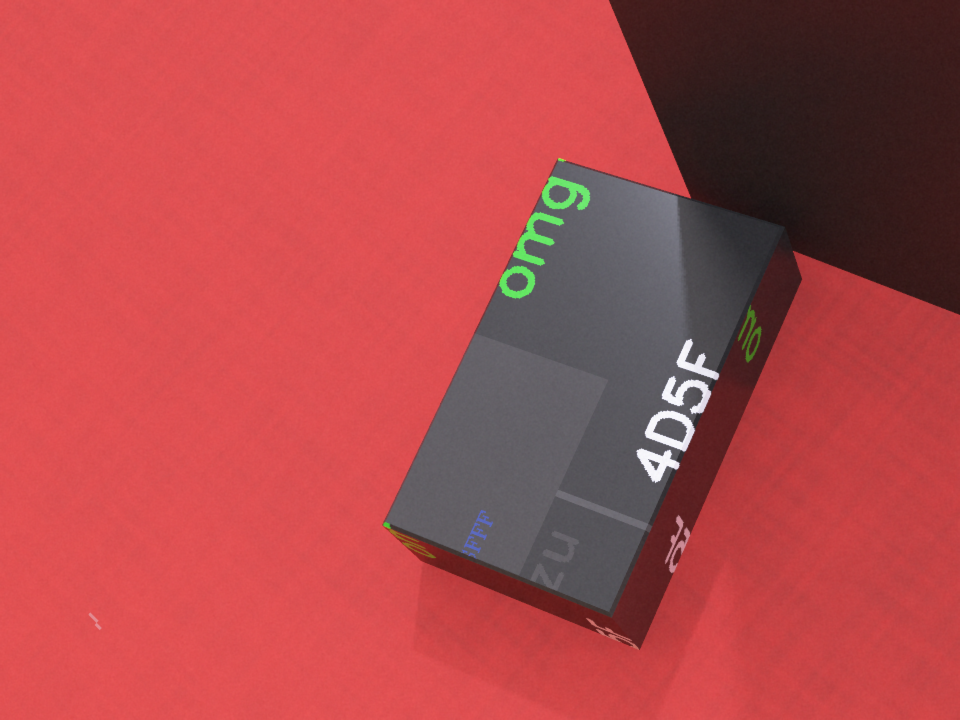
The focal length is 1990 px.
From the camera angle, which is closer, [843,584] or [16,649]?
[843,584]

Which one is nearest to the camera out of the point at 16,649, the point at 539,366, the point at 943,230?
the point at 943,230

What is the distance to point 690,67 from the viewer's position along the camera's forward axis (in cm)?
40.1

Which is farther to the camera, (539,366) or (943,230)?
(539,366)

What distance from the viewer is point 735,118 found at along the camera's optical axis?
41.4 centimetres

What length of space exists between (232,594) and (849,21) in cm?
21.2

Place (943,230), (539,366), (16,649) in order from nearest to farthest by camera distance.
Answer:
(943,230), (539,366), (16,649)

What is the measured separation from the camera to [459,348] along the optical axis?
483 millimetres

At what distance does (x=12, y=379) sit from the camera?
516mm

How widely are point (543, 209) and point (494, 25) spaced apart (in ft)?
0.26

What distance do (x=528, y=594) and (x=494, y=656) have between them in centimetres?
2.2

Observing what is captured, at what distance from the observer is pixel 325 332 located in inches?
19.51

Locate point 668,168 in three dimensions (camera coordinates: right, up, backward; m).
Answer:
(0.046, 0.047, -0.486)

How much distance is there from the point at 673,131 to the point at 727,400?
6.1 cm

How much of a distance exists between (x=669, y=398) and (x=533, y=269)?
0.05 m

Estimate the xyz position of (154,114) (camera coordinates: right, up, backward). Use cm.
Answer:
(-8.8, 6.6, -53.5)

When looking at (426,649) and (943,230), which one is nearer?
(943,230)

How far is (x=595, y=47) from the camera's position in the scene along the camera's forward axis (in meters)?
0.50

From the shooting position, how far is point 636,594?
1.400 ft

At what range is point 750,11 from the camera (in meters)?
0.36

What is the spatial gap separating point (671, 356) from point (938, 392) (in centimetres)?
6.3

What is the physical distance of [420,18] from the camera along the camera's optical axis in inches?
20.57

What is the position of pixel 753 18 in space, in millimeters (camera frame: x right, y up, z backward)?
(50, 63, -367)
